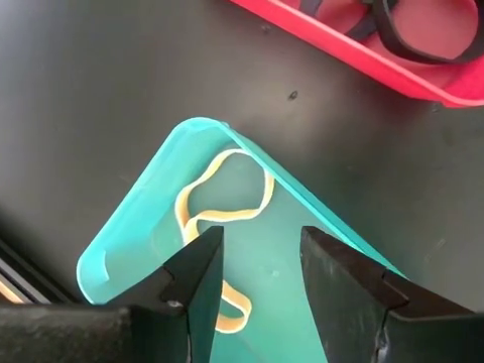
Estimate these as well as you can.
The teal basket at <139, 242> lies to the gripper's left.
On the wrist cam picture, the teal basket at <139, 242> is away from where the fingers aim, vertically, by 0.063 meters down.
